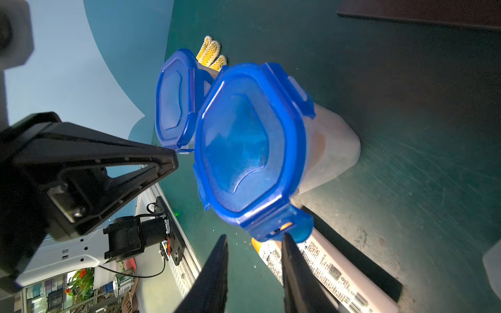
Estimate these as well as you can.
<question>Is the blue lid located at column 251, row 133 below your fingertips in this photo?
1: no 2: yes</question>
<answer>1</answer>
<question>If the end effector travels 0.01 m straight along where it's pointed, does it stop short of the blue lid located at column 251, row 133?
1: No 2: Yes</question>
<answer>2</answer>
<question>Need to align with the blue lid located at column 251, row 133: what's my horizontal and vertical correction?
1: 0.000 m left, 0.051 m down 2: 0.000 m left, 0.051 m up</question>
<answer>2</answer>
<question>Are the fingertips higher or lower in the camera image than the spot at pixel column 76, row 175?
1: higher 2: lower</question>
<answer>2</answer>
